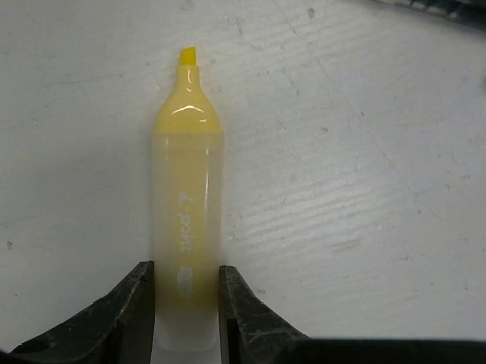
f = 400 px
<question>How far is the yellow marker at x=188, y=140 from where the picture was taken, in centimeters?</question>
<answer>About 12.8 cm</answer>
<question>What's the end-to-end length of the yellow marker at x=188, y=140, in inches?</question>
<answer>About 4.1 in</answer>
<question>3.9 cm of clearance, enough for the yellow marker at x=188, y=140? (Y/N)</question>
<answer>Y</answer>
